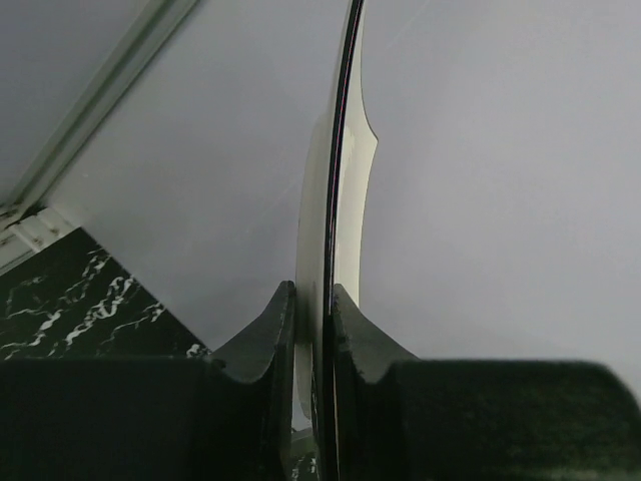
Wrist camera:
Estimate depth: point (172,312).
1: 66 centimeters
2: 36 centimeters
Answer: 1: 66 centimeters
I'd like the distance from the camera to point (591,211).
1: 76 centimeters
2: 24 centimeters
3: 42 centimeters
Answer: 3: 42 centimeters
Please compare point (8,342) and point (36,251) and say which is nearer to the camera.
1: point (36,251)
2: point (8,342)
Answer: 2: point (8,342)
Say which is nearer to the lens: point (130,33) or point (540,257).
1: point (540,257)
2: point (130,33)
Answer: 2: point (130,33)
what is distance of point (491,216) to the camera
1: 22 centimeters
2: 10 centimeters
3: 45 centimeters
Answer: 3: 45 centimeters
How far is point (130,33) from point (36,251)?
1: 35 centimeters
2: 57 centimeters
Answer: 1: 35 centimeters
